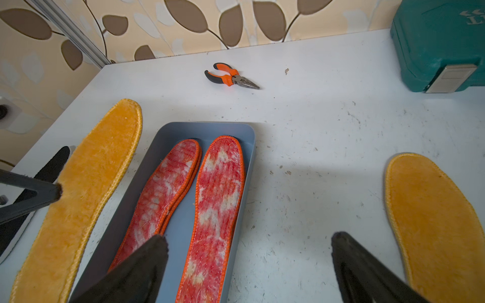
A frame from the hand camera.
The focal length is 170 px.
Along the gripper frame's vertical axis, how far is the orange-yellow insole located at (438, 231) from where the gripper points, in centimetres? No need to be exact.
The gripper's vertical error to the orange-yellow insole located at (438, 231), expressed in its own frame, is 7 centimetres down.

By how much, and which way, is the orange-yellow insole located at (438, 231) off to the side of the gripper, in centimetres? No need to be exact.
Roughly 20 centimetres right for the orange-yellow insole located at (438, 231).

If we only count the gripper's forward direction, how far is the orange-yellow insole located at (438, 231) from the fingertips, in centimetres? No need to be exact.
Approximately 6 centimetres.

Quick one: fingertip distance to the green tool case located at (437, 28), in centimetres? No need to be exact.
My estimate: 40 centimetres.

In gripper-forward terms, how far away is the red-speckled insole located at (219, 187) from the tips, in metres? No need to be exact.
I'd say 0.14 metres.

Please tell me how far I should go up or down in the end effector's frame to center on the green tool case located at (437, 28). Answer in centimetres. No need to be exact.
In gripper coordinates, the vertical correction needed to align with the green tool case located at (437, 28) is 13 centimetres up.

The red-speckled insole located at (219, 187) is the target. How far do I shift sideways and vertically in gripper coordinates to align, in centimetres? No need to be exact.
Aligning the claw with the red-speckled insole located at (219, 187) in the gripper's own frame takes 4 centimetres left and 7 centimetres down.

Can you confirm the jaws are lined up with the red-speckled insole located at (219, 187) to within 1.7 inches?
No

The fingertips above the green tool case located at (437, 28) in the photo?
No.

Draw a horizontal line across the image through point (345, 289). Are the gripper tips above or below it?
The gripper tips appear above point (345, 289) in the image.

